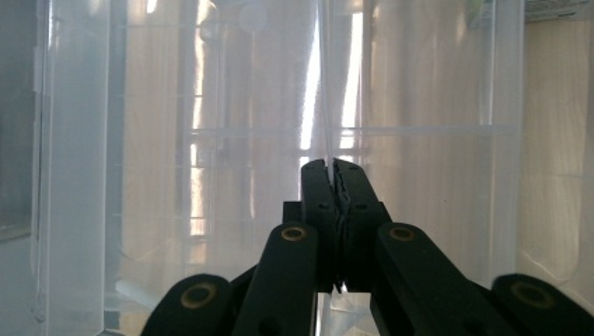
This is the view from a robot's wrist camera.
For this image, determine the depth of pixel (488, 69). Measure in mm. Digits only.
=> 245
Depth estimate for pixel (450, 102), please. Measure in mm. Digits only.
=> 252
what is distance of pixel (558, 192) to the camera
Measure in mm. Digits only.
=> 236
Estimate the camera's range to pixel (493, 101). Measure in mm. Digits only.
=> 245
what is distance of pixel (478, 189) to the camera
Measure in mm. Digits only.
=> 250
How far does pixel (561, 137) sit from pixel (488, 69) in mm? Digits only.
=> 77
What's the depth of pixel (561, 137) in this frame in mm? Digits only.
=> 235
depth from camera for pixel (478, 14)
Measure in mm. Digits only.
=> 244
